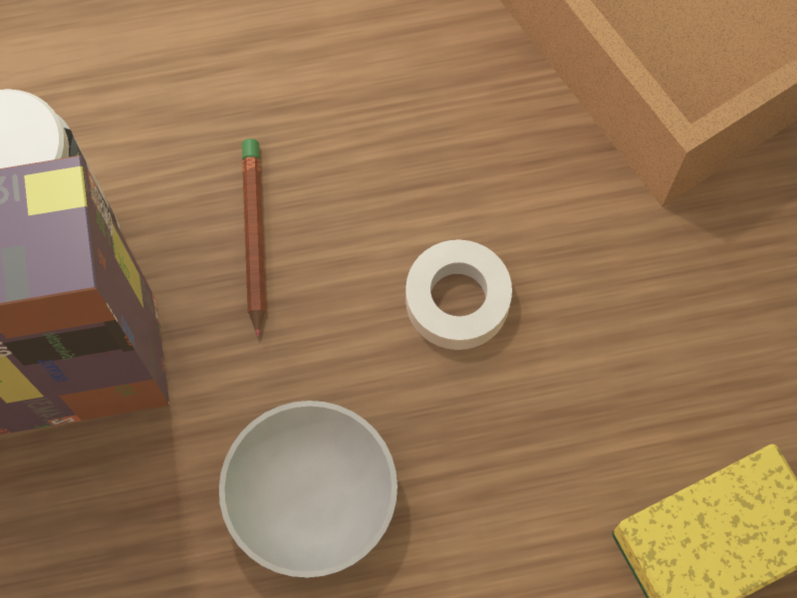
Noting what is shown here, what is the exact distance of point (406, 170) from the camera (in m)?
0.821

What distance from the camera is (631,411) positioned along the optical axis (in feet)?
2.537

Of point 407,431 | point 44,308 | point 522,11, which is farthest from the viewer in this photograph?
point 522,11

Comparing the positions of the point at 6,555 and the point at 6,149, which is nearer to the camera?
the point at 6,149

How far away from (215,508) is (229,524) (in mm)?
34

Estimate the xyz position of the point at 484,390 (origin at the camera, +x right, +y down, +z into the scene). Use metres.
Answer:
(0.048, 0.051, 0.777)

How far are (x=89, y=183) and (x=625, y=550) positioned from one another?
1.109 ft

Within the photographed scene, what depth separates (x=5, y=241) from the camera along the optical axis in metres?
0.596

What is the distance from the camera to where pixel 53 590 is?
0.742 m

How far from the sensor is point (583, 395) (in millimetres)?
776

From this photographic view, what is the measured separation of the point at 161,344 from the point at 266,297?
0.065m

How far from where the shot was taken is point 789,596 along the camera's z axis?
2.428ft

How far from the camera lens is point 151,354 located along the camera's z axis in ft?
2.410

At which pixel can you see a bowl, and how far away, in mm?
(308, 488), 756 mm

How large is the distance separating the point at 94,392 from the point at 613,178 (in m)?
0.323

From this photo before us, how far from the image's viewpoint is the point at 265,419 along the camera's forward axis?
74.3cm

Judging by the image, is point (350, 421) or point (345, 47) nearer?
point (350, 421)

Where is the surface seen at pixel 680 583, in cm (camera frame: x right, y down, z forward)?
(14.5, 14.6, 71.2)
